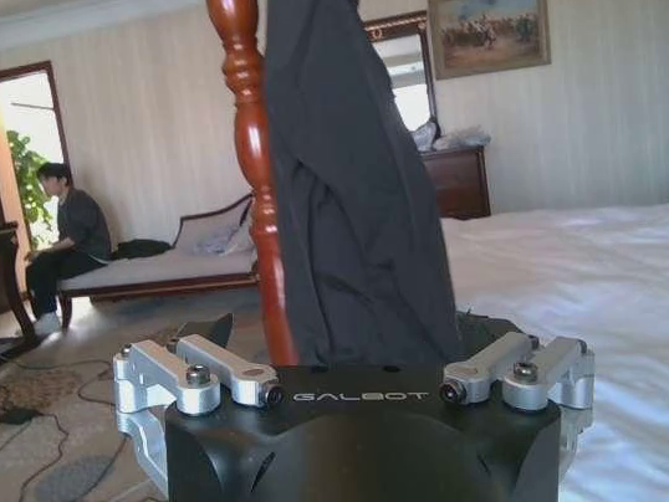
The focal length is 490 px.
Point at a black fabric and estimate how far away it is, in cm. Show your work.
Location: (81, 216)
Opposite edges: (58, 206), (109, 239)
Size in pixels = sqrt((109 - 58)^2 + (239 - 206)^2) = 61 px
Real size ≈ 42.5 cm
Depth = focal length * real size / size in pixels = 490 * 42.5 / 61 = 341.4 cm
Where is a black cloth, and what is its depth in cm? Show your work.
Location: (52, 266)
Opposite edges: (30, 298), (80, 252)
Size in pixels = sqrt((80 - 30)^2 + (298 - 252)^2) = 68 px
Real size ≈ 45.4 cm
Depth = focal length * real size / size in pixels = 490 * 45.4 / 68 = 327.1 cm
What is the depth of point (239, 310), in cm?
335.2
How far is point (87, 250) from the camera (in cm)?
354.7
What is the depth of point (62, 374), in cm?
262.7
